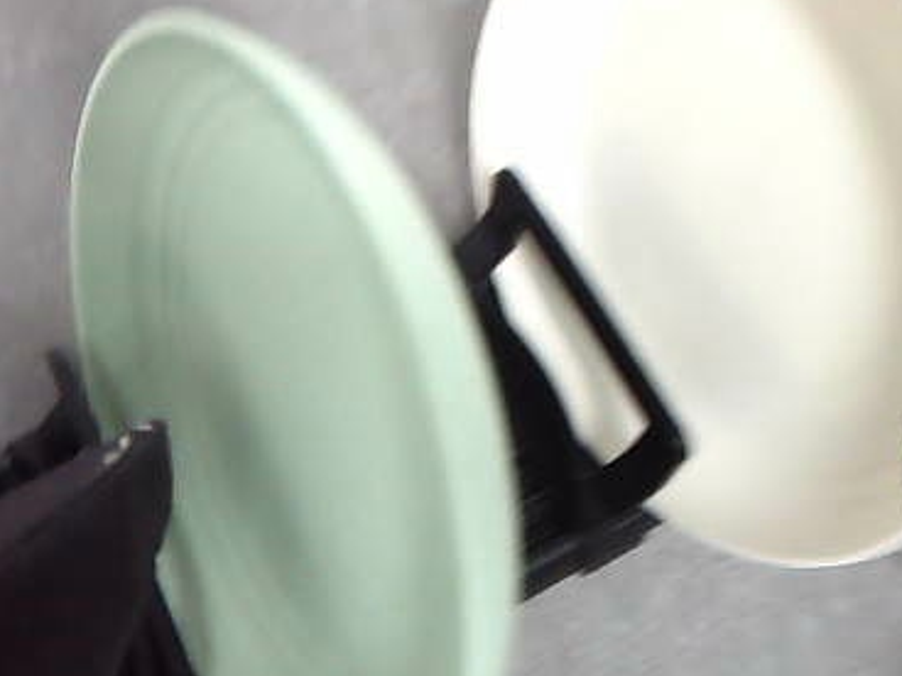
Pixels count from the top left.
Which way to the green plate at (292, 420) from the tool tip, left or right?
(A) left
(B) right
(A)
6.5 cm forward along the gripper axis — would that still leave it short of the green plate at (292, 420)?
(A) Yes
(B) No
(A)
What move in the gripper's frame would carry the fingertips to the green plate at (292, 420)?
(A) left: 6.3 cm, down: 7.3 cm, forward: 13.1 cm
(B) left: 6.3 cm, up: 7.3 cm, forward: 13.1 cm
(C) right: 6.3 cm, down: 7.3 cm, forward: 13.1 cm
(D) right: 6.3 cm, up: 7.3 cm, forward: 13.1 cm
(A)
